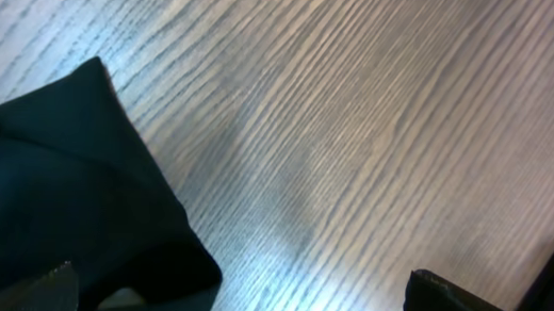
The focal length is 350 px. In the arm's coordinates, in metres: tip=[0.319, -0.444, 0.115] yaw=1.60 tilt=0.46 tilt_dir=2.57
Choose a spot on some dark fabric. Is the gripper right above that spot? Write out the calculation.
Dark fabric: pixel (35, 189)
Where the gripper would land: (189, 199)
Gap right in the picture ≈ -0.080 m
Gap up in the picture ≈ 0.011 m
Picture right, in the arm's axes = (cos(yaw), sin(yaw)) = (cos(1.60), sin(1.60)) = (-0.029, 1.000)
Picture up, in the arm's axes = (-sin(yaw), cos(yaw)) = (-1.000, -0.029)
Move = gap right · picture right + gap up · picture up = -0.080 · (-0.029, 1.000) + 0.011 · (-1.000, -0.029) = (-0.009, -0.080) m
Goal = tip + move = (0.319, -0.444) + (-0.009, -0.080) = (0.310, -0.524) m
Length of the move = √((-0.009)² + (-0.080)²) = 0.081 m
Lined up (within 0.02 m)? 0.081 ≥ 0.02, so no
